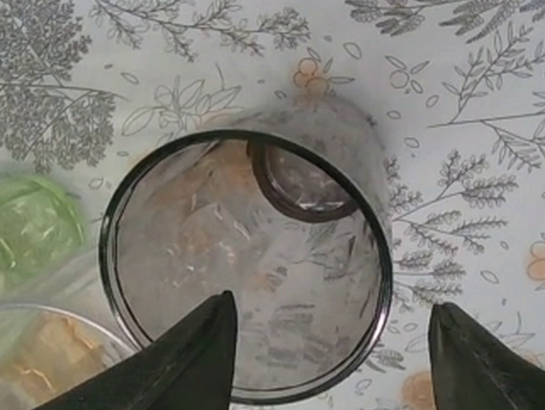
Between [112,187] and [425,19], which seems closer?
[425,19]

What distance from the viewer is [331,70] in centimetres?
30.1

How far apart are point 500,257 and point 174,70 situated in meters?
0.177

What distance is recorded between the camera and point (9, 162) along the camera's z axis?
0.353 meters

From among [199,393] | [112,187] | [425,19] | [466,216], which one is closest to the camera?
[199,393]

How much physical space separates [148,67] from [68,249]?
10.2 centimetres

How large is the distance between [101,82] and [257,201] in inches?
3.64

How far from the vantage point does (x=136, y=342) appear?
201mm

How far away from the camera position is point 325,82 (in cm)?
30.3

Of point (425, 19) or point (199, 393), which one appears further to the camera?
point (425, 19)

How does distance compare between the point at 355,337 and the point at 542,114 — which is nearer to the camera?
the point at 355,337

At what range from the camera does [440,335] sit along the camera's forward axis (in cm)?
12.7

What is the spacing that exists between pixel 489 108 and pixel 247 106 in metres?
0.111

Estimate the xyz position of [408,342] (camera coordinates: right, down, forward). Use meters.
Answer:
(0.070, 0.071, 0.335)

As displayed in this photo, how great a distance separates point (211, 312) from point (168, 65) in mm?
207

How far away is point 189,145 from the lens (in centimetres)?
18.0

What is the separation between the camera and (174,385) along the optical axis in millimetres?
95

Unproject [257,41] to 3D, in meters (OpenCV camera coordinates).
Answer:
(-0.006, -0.073, 0.305)

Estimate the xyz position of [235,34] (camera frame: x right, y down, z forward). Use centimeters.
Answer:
(-1.6, -7.6, 30.6)

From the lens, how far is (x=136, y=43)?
0.317 m

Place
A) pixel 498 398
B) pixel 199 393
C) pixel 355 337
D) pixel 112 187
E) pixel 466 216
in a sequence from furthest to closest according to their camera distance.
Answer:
pixel 112 187
pixel 466 216
pixel 355 337
pixel 199 393
pixel 498 398

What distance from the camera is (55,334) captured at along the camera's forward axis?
0.328 m

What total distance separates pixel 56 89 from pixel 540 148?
0.229 m
